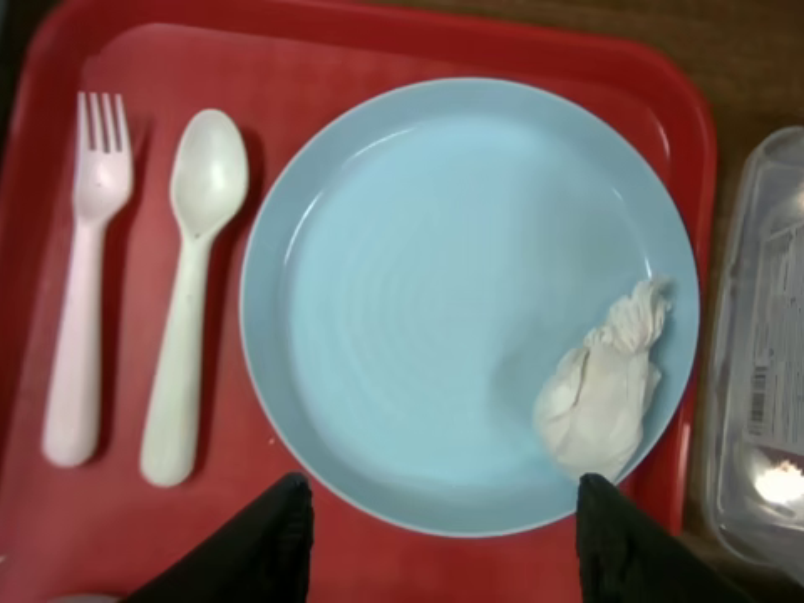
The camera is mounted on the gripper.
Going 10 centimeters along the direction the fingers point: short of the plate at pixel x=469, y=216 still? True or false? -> true
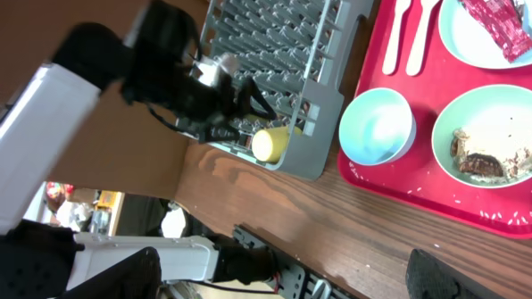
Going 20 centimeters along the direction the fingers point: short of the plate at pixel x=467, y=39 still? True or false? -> true
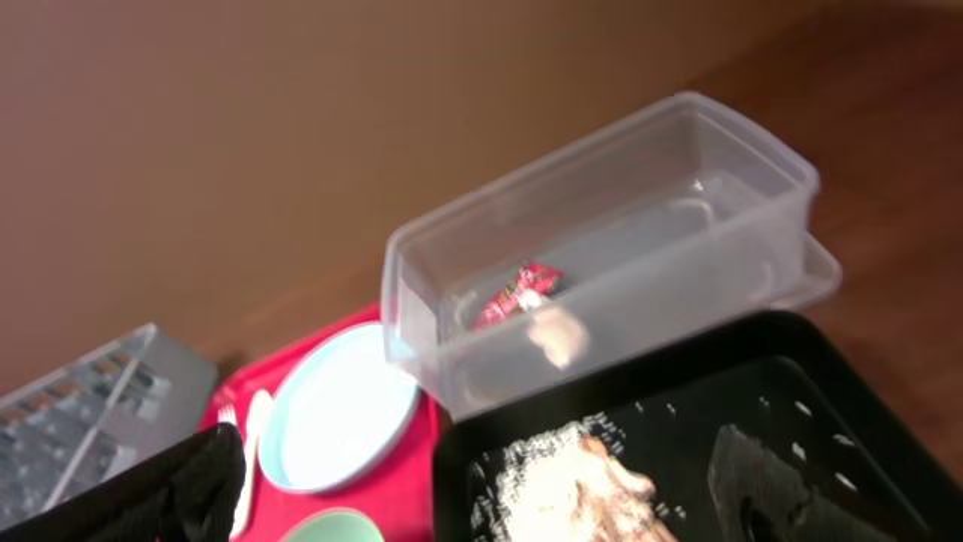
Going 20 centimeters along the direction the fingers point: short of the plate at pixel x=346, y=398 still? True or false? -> true
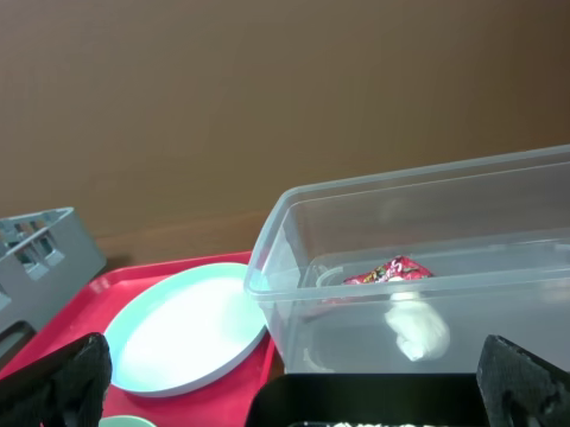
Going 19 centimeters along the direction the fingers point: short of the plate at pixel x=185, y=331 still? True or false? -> true
